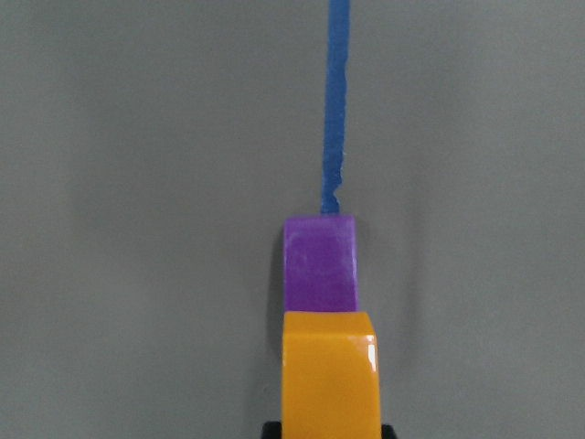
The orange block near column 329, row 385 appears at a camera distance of 136 mm.
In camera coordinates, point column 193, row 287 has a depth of 215 mm.
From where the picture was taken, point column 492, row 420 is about 207 mm away.
